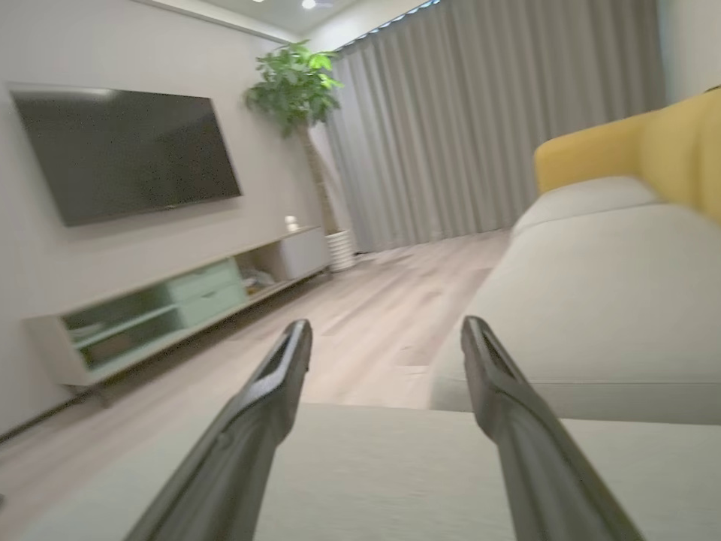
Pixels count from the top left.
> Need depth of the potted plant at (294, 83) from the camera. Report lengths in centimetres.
291.5 cm or so.
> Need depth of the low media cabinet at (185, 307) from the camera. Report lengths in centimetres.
206.4 cm or so.
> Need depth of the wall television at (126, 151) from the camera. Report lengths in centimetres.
209.4 cm or so.
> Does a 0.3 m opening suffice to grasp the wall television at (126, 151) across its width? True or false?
False
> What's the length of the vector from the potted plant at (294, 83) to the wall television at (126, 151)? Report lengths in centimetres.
About 142.6 cm.
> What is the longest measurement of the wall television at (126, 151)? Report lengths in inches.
45.0 in.
